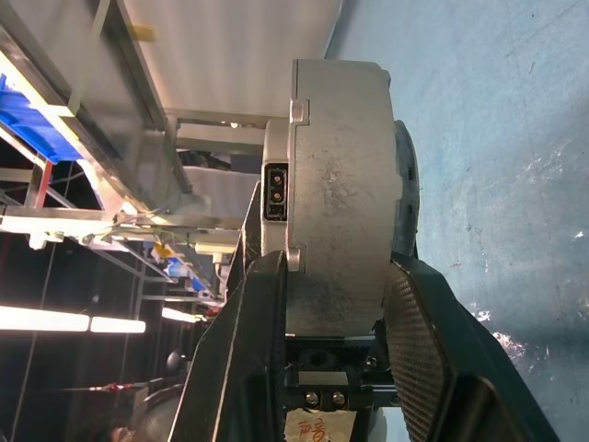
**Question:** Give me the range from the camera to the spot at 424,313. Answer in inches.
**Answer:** 2.7 in

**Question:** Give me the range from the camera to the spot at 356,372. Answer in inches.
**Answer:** 4.6 in

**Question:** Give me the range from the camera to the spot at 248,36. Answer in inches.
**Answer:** 30.8 in

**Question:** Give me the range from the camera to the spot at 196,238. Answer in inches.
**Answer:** 40.0 in

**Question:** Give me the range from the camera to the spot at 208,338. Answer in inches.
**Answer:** 2.6 in

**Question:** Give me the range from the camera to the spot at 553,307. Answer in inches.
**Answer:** 6.0 in

